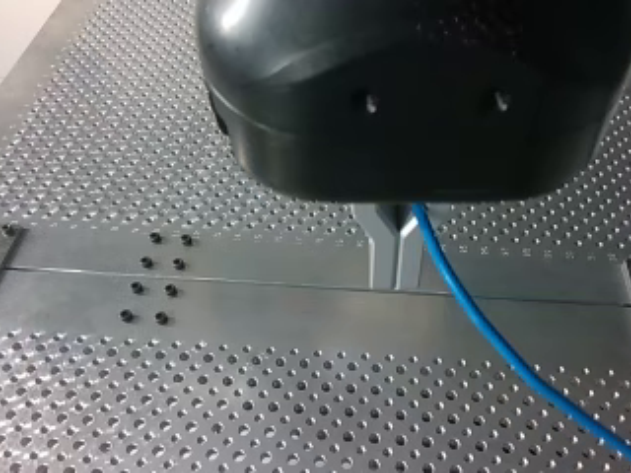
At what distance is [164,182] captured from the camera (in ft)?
2.100

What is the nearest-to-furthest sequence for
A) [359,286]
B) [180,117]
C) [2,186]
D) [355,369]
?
[355,369] → [359,286] → [2,186] → [180,117]

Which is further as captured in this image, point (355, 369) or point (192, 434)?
point (355, 369)

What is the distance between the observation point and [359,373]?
19.07 inches

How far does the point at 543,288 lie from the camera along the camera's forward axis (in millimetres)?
535

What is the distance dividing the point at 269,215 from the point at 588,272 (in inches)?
12.25

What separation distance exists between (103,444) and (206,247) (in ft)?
0.651

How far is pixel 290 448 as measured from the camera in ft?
1.462

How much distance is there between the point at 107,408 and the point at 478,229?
0.369m

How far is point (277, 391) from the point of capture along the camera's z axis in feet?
1.563

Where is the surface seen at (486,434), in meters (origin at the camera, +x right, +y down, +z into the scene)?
(0.130, 0.151, 0.447)

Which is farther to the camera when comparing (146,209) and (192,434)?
(146,209)

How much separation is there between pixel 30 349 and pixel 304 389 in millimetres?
230

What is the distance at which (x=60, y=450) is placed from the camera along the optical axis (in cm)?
45.2

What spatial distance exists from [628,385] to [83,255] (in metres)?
0.492

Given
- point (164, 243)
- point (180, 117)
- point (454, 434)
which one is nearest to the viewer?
point (454, 434)

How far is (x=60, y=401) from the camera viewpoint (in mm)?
479

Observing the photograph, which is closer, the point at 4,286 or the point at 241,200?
the point at 4,286

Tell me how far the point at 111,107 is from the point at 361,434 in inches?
19.38

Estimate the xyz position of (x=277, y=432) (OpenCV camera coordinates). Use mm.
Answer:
(-29, 149, 454)

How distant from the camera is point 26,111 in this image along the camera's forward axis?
0.723 metres

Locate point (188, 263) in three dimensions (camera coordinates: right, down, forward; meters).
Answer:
(-0.118, 0.025, 0.566)

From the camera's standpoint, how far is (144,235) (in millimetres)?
590
